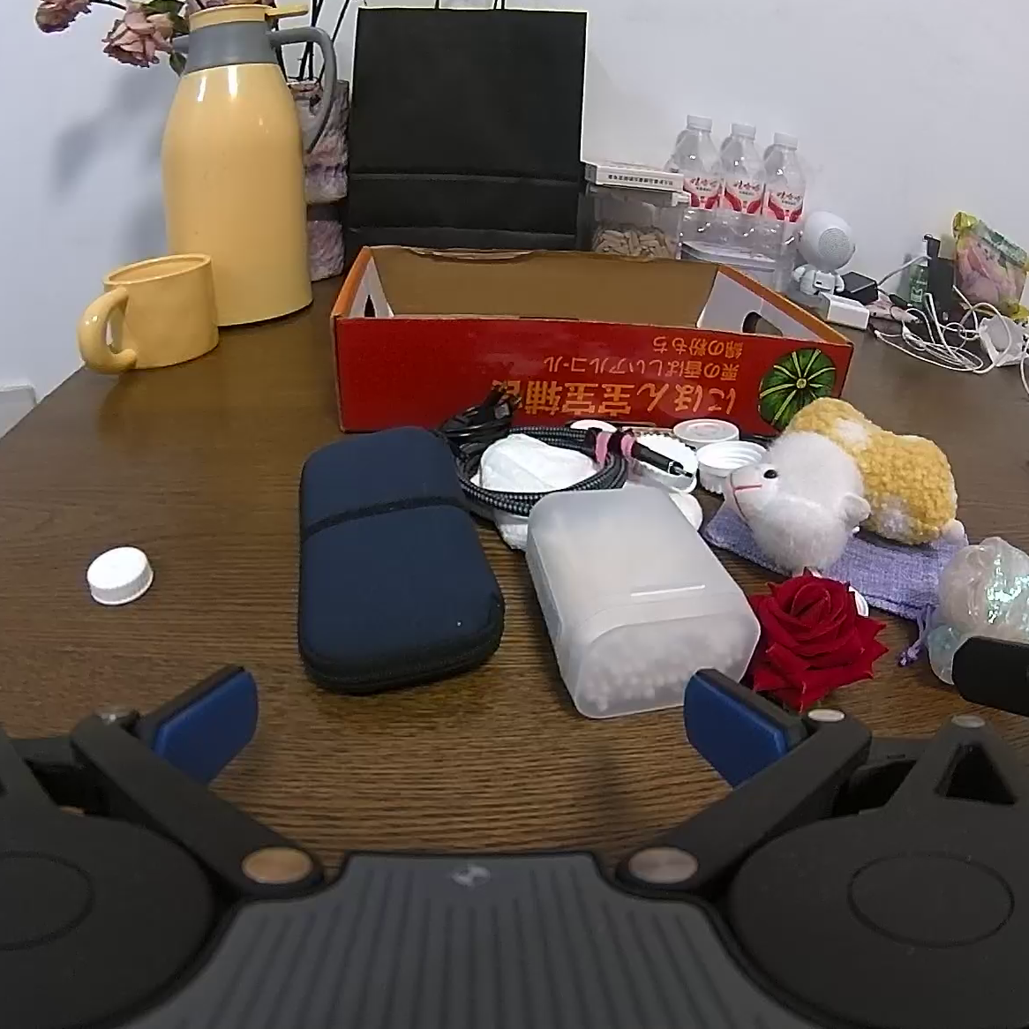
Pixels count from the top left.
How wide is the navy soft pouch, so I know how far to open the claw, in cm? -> about 7 cm
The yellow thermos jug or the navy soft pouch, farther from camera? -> the yellow thermos jug
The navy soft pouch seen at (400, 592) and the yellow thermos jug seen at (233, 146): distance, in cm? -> about 47 cm
